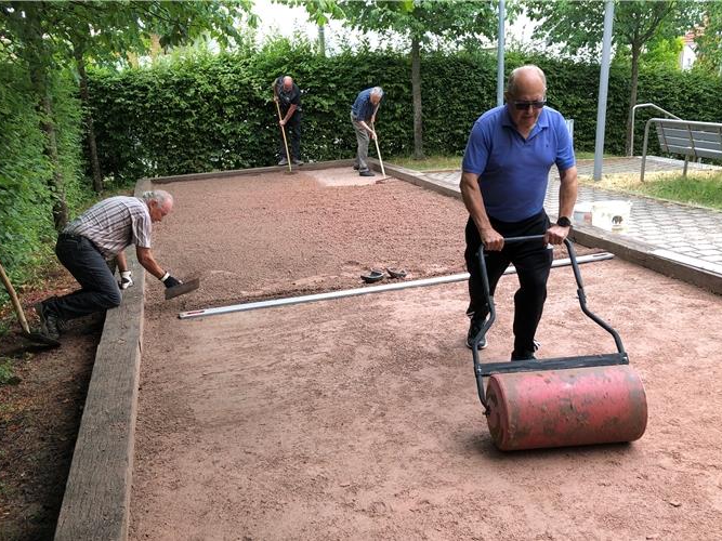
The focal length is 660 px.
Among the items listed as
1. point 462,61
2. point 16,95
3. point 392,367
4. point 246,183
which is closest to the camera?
point 392,367

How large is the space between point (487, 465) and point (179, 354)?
2.53 m

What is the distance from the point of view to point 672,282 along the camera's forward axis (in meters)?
5.89

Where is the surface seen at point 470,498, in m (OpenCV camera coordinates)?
(0.49, 1.01, 2.96)

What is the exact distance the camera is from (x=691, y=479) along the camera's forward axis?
3055 mm

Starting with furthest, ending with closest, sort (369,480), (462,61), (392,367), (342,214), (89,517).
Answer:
(462,61)
(342,214)
(392,367)
(369,480)
(89,517)

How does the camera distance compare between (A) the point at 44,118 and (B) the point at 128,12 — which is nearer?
(B) the point at 128,12

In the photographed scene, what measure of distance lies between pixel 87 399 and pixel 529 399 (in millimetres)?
2411

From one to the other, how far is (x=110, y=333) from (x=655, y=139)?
1799 centimetres

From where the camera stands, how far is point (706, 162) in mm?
13955

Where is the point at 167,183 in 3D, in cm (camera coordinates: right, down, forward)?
(-411, -185, 1386)

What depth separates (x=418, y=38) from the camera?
14390 mm

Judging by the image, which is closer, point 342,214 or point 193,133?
point 342,214

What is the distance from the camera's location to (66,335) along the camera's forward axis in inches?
207

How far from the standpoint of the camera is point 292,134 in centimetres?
1479

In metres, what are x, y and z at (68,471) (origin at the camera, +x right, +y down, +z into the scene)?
(-1.46, 1.00, 3.25)

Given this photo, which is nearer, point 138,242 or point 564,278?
point 138,242

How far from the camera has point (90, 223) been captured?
5.17 metres

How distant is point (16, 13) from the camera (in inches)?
175

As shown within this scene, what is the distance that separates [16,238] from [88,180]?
820 cm

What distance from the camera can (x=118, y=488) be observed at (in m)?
2.84

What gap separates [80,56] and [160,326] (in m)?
3.10

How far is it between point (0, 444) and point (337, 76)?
1279cm
